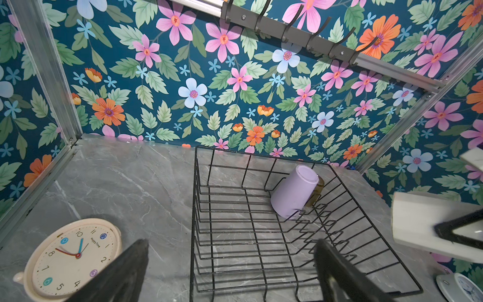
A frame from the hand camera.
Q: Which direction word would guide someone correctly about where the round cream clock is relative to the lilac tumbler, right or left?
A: left
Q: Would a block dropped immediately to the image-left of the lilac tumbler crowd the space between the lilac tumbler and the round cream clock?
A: yes
